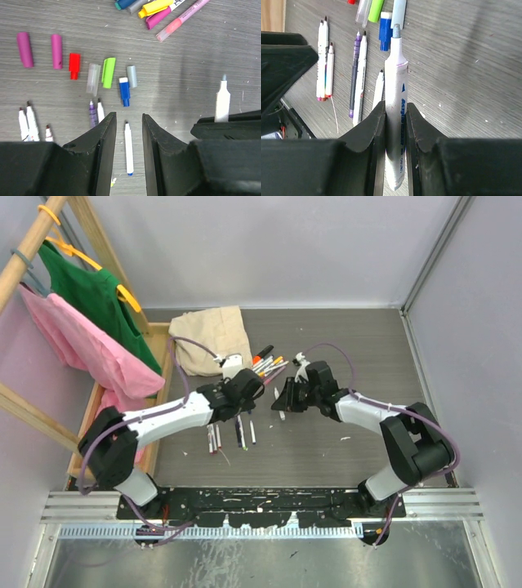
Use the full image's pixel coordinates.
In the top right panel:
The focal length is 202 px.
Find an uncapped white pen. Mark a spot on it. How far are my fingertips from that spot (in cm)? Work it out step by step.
Where the fingertips would meet: pixel (396, 106), depth ≈ 14.9 cm
Uncapped white pen: pixel (394, 90), depth ≈ 10.7 cm
Ahead = object depth - fingertip depth = 10.7 - 14.9 = -4.2 cm
Right of the fingertips ≈ 0.0 cm
Down from the fingertips ≈ -1.4 cm
Distance = sqrt(ahead^2 + right^2 + down^2) = sqrt((-4.2)^2 + 0.0^2 + (-1.4)^2) = 4.4 cm
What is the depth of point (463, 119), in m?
0.182
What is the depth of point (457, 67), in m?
0.179
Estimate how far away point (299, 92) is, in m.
0.411
